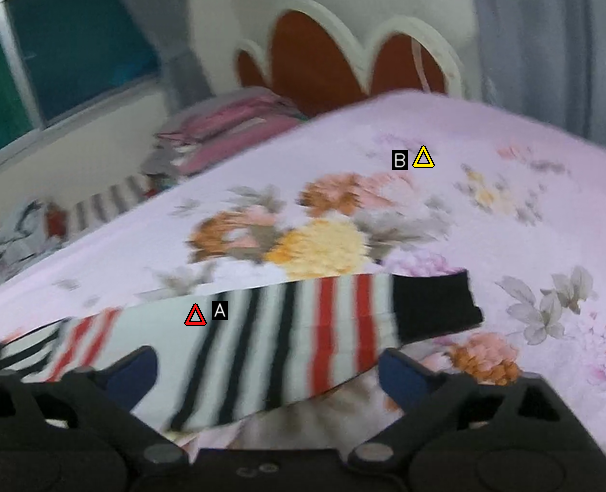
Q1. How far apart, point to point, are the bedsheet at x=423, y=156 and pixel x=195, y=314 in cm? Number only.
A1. 39.6

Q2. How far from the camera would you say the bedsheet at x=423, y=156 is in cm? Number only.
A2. 51.3

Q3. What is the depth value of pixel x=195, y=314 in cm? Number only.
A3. 34.4

